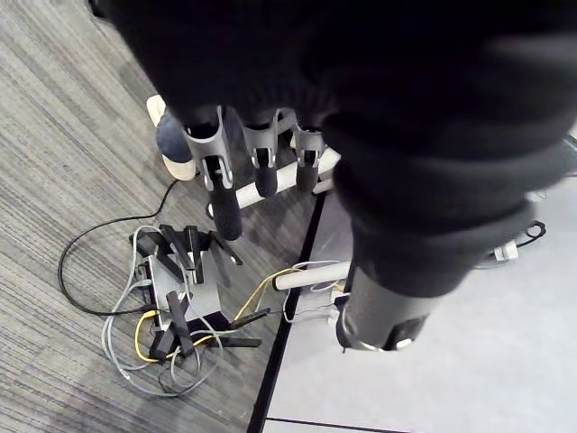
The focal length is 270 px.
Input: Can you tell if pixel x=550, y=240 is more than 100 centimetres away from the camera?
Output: no
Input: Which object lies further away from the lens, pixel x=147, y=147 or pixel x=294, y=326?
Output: pixel x=294, y=326
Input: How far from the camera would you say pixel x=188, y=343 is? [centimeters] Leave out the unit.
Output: 62.8
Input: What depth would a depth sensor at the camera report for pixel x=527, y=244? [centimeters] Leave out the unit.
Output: 69.4
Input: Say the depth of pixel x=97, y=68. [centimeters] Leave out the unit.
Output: 70.6
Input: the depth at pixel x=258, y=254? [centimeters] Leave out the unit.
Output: 100.6
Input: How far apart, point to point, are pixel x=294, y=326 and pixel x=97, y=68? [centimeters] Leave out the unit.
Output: 94.5
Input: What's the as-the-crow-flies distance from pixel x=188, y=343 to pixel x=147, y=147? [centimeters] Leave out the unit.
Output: 54.3
